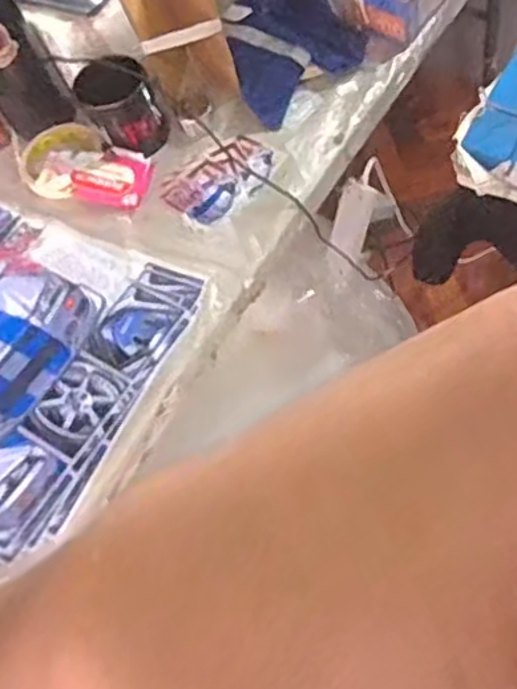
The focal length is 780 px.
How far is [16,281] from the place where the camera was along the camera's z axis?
3.055 ft

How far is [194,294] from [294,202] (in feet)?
0.505

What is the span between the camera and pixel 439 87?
2016 mm

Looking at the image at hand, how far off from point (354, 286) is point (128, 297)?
0.391 m

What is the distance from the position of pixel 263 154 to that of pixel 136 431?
0.351 m

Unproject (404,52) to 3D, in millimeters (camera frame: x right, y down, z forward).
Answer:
(188, -380, 953)

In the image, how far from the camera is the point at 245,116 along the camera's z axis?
971 millimetres

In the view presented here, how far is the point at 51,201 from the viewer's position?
3.169 ft

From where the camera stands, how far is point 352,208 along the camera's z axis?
99.1 centimetres

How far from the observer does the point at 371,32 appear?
0.956 m

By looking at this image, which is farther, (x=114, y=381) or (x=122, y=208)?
(x=122, y=208)

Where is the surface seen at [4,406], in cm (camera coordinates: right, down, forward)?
(-25.1, 5.3, 86.1)

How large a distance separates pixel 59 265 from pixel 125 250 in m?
0.077

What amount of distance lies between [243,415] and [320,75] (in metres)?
0.483

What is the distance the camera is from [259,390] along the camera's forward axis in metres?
1.155

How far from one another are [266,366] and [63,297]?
1.171 ft

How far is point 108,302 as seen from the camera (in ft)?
2.917

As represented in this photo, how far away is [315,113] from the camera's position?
0.950 m

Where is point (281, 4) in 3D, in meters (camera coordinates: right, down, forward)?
(0.025, -0.432, 0.939)
